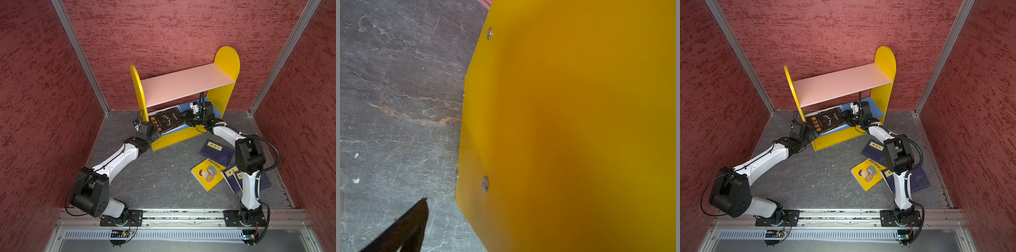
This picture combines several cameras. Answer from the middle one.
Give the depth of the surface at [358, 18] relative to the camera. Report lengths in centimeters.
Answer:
20.2 cm
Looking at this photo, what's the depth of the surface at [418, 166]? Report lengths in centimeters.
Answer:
19.8 cm
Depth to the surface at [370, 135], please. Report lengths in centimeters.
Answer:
17.9 cm
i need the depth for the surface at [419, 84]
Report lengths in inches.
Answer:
8.8 in
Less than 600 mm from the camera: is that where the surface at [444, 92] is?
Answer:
yes
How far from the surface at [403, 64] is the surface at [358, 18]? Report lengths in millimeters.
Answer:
89 mm
